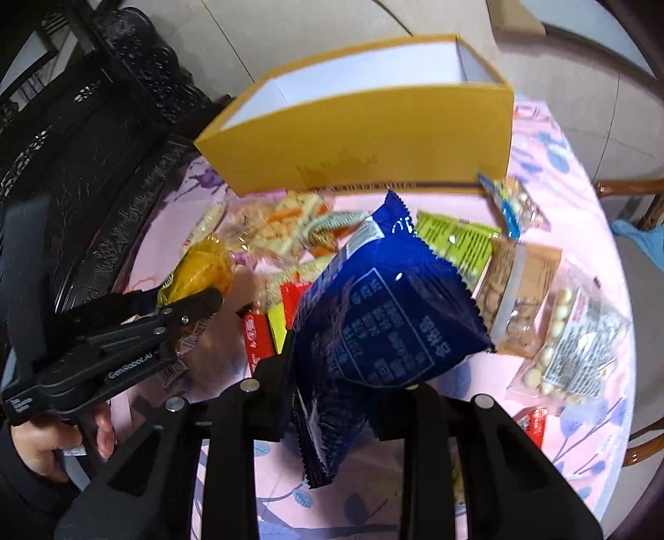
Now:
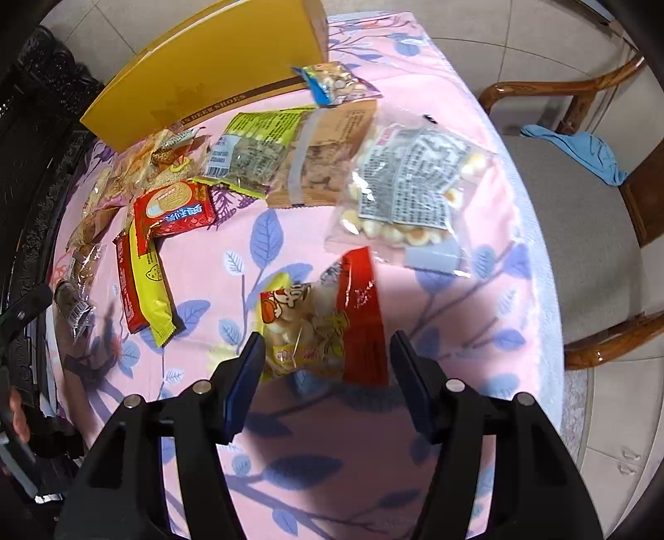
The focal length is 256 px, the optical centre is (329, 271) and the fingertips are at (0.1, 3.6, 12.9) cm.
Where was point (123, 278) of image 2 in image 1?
[254, 366]
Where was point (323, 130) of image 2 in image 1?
[528, 284]
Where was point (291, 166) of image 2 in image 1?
[497, 315]
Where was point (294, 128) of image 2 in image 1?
[487, 259]
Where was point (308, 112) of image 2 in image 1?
[505, 247]
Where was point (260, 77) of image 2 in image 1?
[441, 171]
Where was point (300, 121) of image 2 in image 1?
[496, 256]
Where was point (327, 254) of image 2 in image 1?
[510, 401]
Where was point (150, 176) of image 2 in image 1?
[297, 251]
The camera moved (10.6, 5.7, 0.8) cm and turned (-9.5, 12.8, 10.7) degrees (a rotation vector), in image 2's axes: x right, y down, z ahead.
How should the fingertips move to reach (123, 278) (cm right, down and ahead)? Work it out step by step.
Match in image 1: (254, 366)
Lens distortion: too large to triangulate
Estimated depth ~ 18.4 cm
Right of the camera ~ -19.6 cm
Down from the camera ~ 0.6 cm
Offset = (right, down, depth) - fingertips = (-19.6, 0.6, 18.4) - (0.1, 3.6, 12.9) = (-19.7, -3.0, 5.5) cm
Would closing now pinch that exact spot? no
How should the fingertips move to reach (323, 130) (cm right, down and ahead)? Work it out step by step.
Match in image 1: (528, 284)
Lens distortion: too large to triangulate
Estimated depth ~ 15.6 cm
Right of the camera ~ -0.4 cm
Down from the camera ~ -9.7 cm
Offset = (right, down, depth) - fingertips = (-0.4, -9.7, 15.6) - (0.1, 3.6, 12.9) = (-0.5, -13.3, 2.7) cm
Would closing now pinch that exact spot? no
